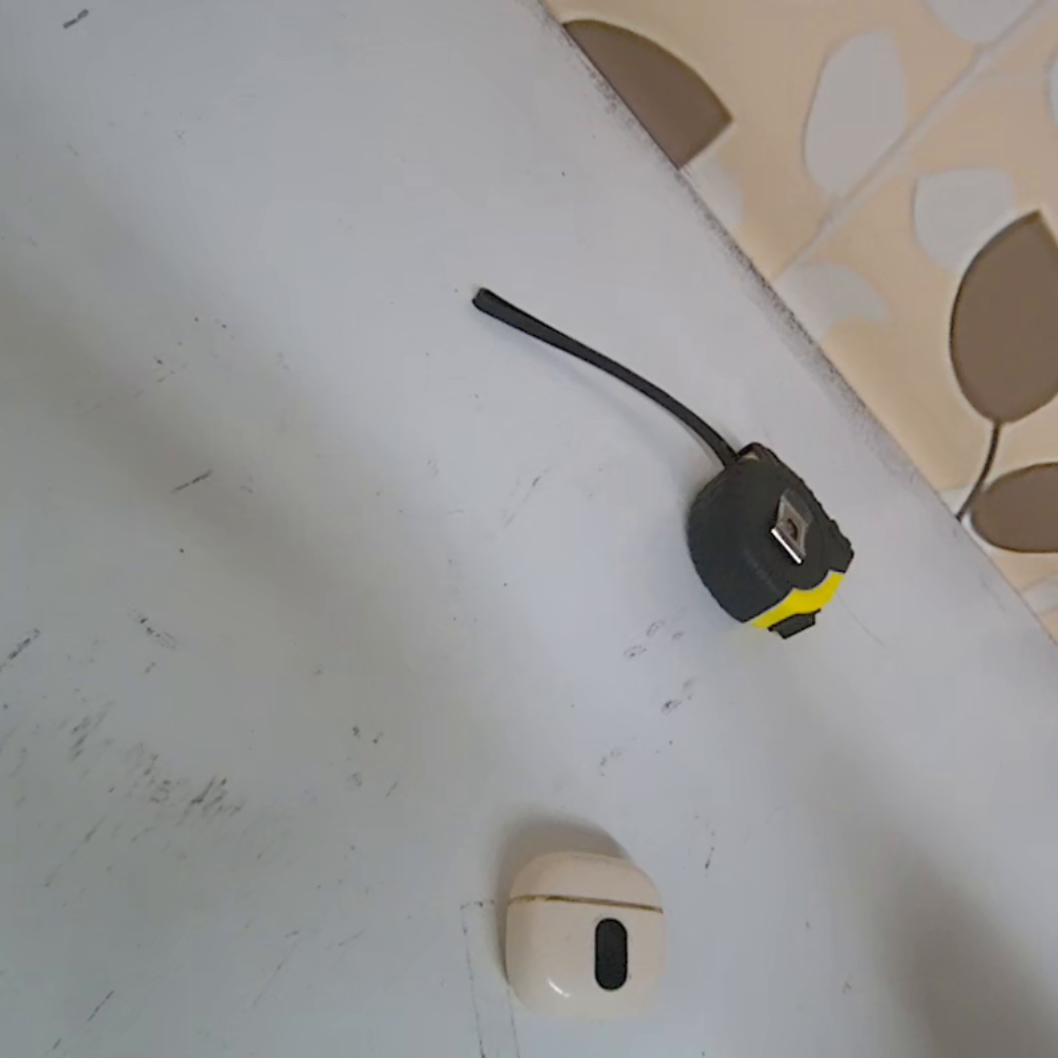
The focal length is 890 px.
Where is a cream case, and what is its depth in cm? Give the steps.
Position in the image: (585, 936)
Edge pixels: (500, 933), (666, 933)
Apparent size = 666 − 500 = 166 px
True size ≈ 5.2 cm
Distance from the camera = focal length × true size ÷ apparent size = 890 × 5.2 ÷ 166 = 27.9 cm
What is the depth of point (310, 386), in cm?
29.4
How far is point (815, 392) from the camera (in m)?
0.505
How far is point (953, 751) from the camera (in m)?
0.464
